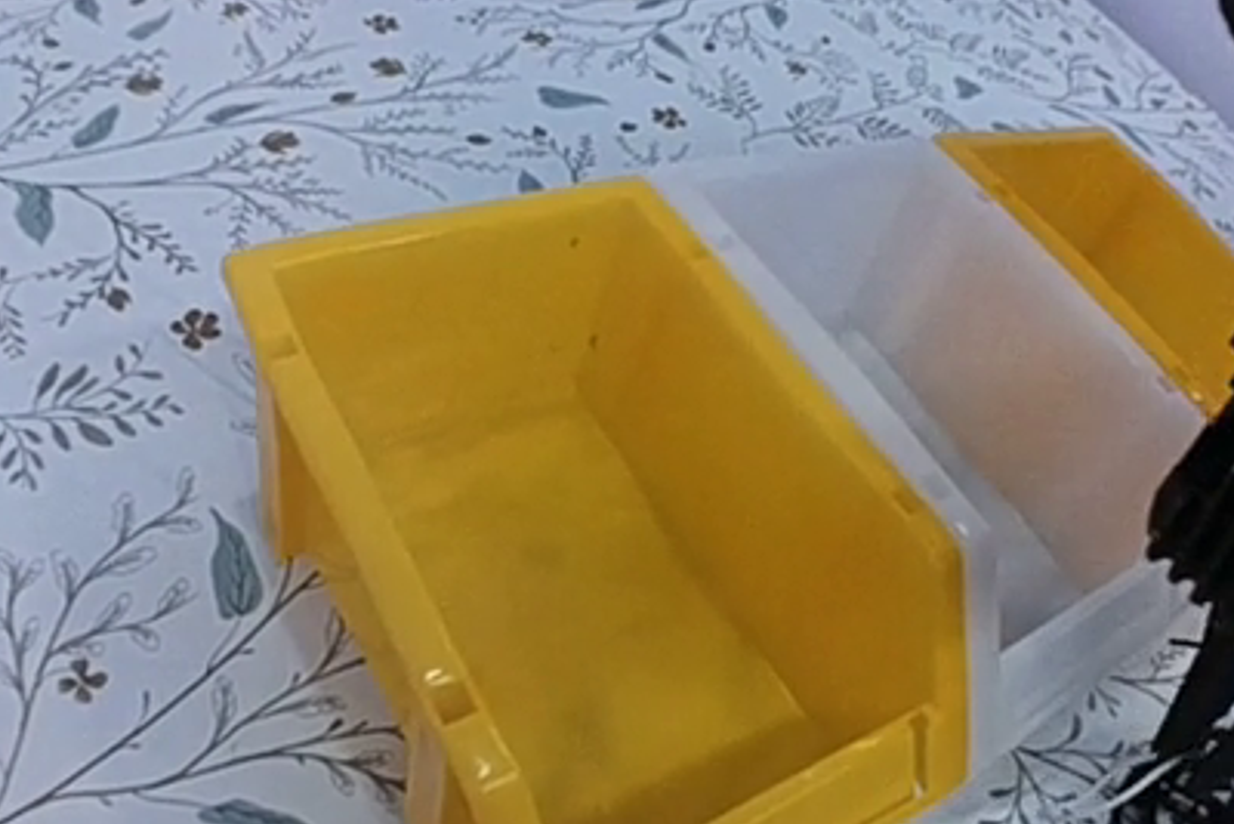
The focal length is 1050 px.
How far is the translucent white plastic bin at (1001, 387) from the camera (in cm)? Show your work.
True size: about 17.9 cm
Edge pixels: (845, 149), (1125, 654)
Size in pixels = sqrt((1125 - 845)^2 + (654 - 149)^2) = 577 px
Distance = focal length * true size / size in pixels = 1050 * 17.9 / 577 = 32.6 cm
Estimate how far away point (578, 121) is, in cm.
42.5
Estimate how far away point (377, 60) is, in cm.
41.1
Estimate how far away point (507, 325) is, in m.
0.283
